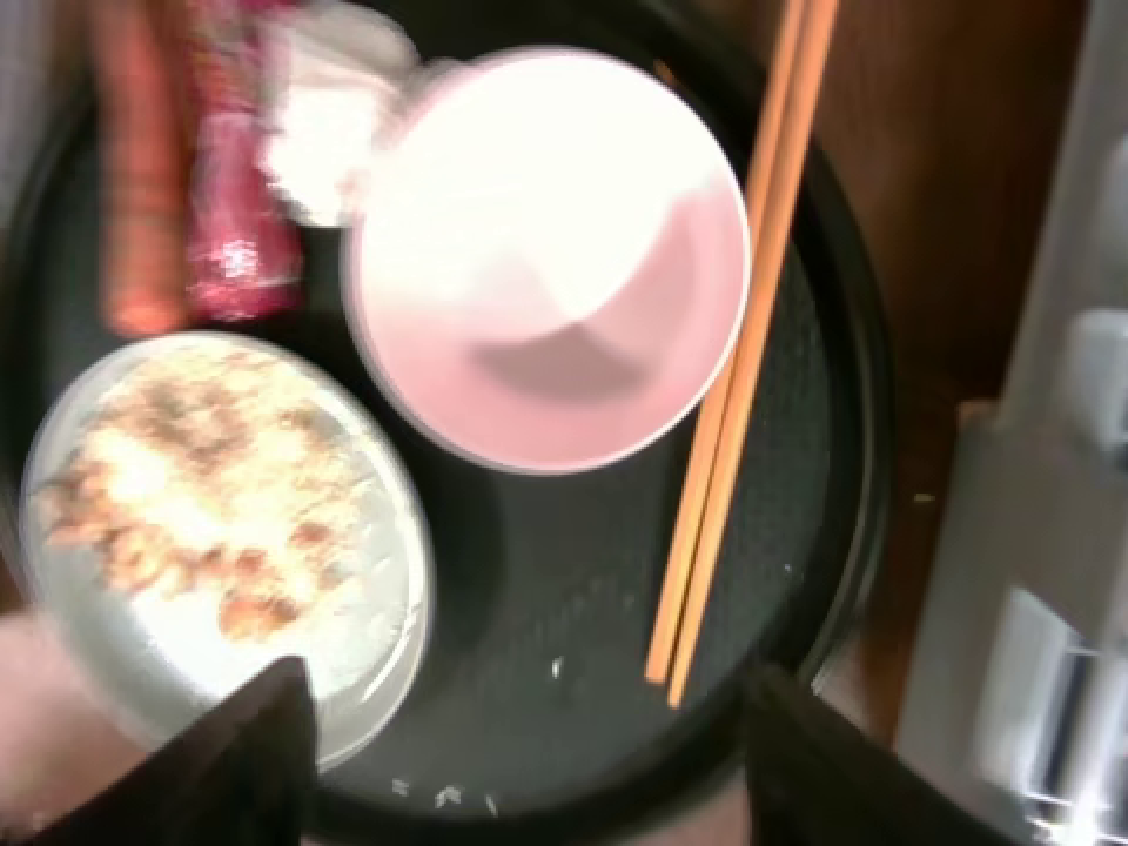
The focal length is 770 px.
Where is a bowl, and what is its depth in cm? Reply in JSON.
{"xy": [546, 262], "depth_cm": 27.0}
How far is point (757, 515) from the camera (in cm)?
26.6
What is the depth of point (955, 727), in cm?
22.5
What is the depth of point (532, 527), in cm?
29.0
